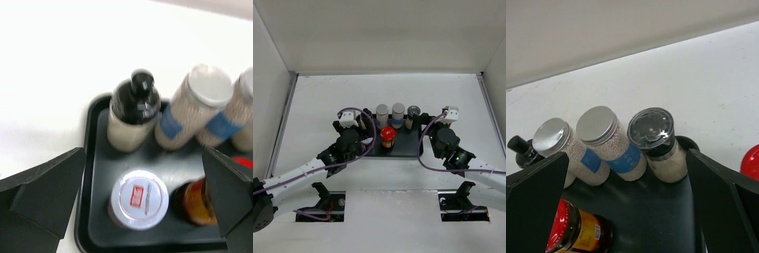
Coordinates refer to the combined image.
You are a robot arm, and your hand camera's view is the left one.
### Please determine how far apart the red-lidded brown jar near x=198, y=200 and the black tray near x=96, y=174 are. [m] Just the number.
0.152

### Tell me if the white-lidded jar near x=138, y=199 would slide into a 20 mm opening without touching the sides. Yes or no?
No

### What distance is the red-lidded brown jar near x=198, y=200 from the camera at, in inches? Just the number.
9.4

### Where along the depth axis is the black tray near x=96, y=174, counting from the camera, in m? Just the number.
0.305

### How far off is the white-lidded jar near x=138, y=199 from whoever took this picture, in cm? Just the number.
21.3

